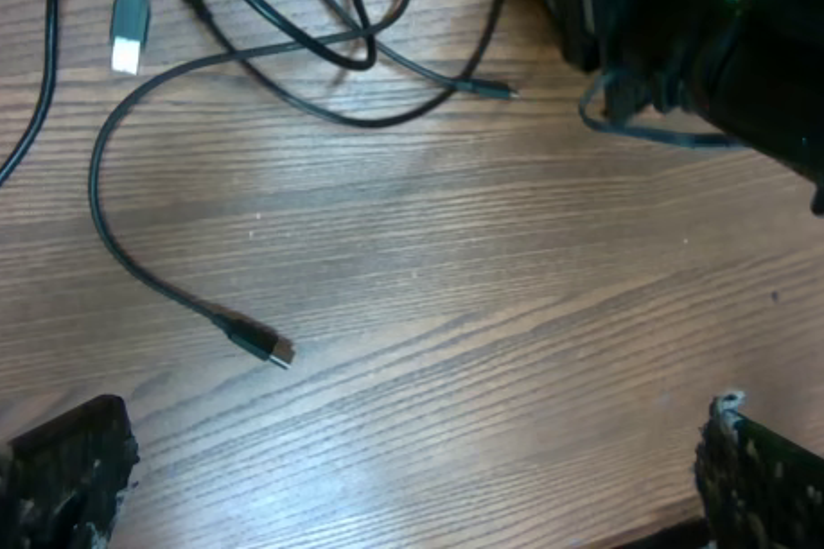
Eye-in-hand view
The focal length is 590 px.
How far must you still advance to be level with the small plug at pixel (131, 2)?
9.3 inches.

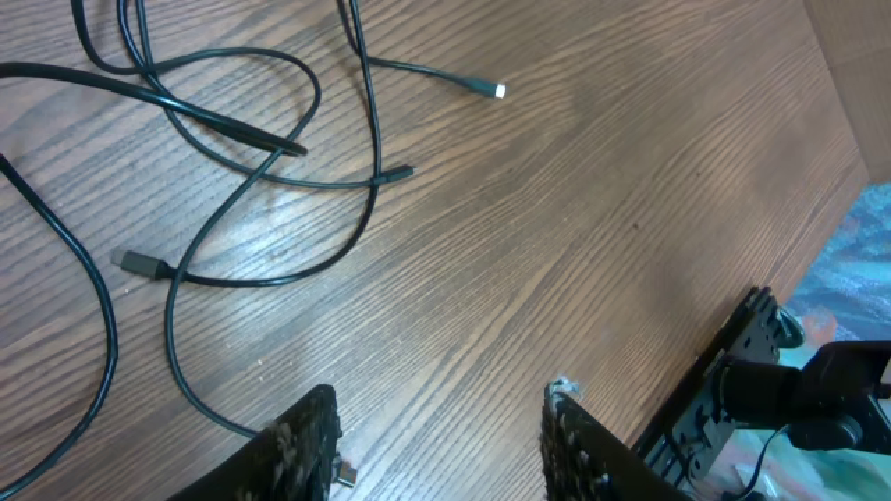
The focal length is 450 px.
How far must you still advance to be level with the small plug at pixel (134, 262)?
6.4 inches.

